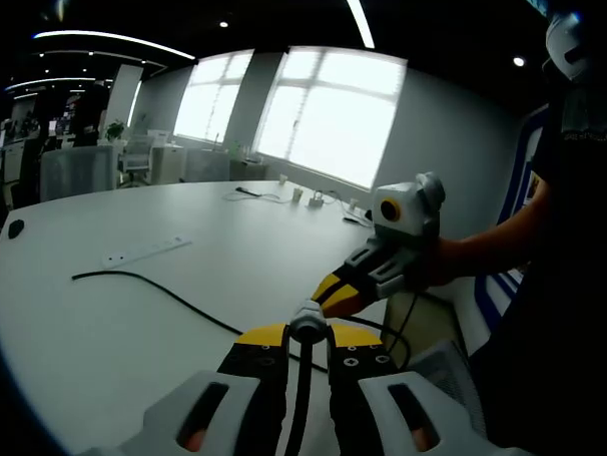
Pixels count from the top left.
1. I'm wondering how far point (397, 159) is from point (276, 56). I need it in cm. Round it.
237 centimetres
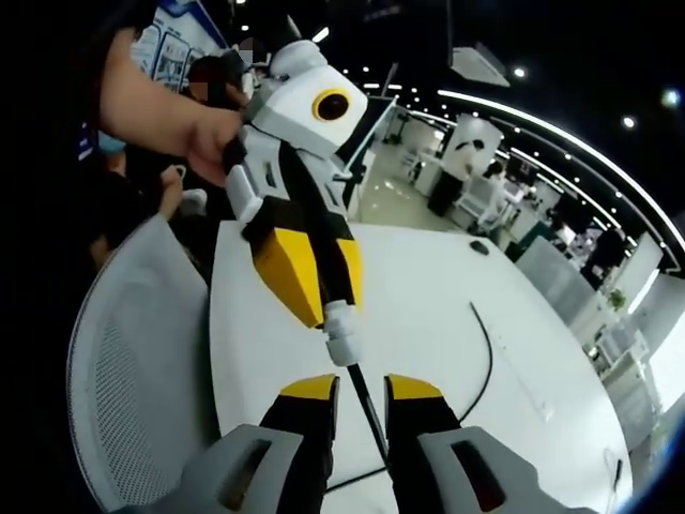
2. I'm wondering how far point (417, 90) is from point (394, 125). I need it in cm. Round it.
129 centimetres
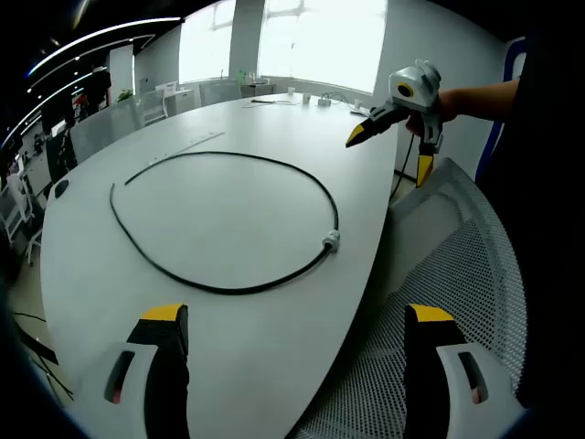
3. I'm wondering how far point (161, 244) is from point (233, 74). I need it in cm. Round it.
348 centimetres
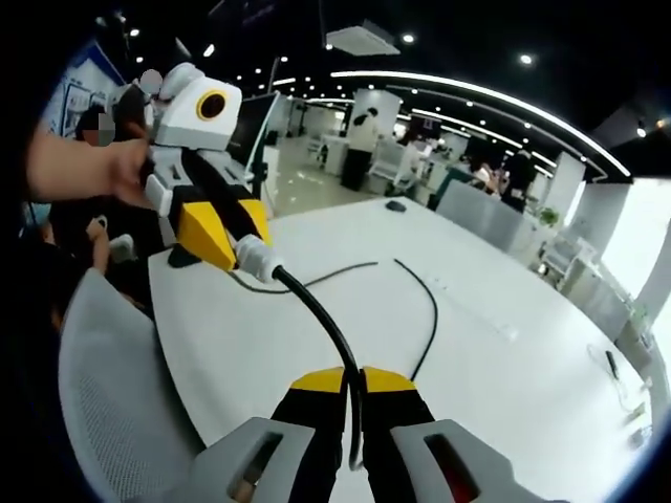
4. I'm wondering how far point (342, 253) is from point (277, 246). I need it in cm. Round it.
17 centimetres
